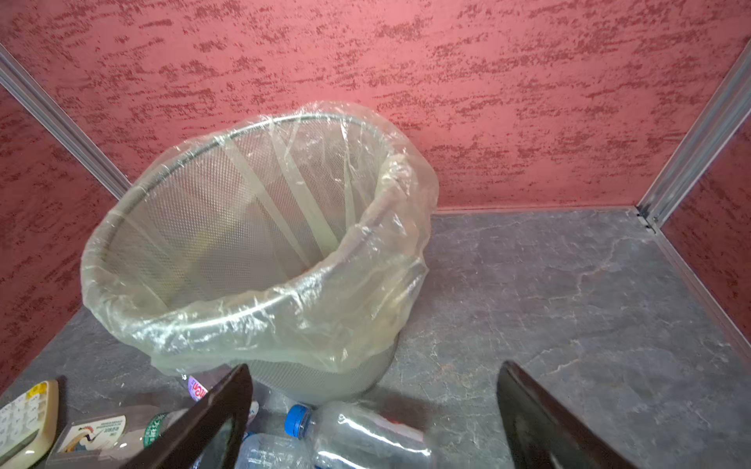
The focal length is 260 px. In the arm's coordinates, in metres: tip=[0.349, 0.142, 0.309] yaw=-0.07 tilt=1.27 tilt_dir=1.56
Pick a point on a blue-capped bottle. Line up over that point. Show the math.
Blue-capped bottle: pixel (348, 437)
Spot straight below the gripper: below the picture
Offset right in the picture: about -0.072 m
Offset up in the picture: about 0.026 m
Picture right, in the arm's axes = (cos(yaw), sin(yaw)) = (cos(-0.07), sin(-0.07)) = (0.998, -0.070)
Picture up, in the arm's axes = (-sin(yaw), cos(yaw)) = (0.070, 0.998)
Move = offset right * picture right + offset up * picture up = -0.072 * (0.998, -0.070) + 0.026 * (0.070, 0.998) = (-0.070, 0.031) m
Target = tip + move = (0.349, 0.142) + (-0.070, 0.031) = (0.279, 0.173) m
Distance to move = sqrt((-0.070)^2 + 0.031^2) = 0.077 m
Lined up before the move (within 0.02 m)? 0.077 >= 0.02, so no
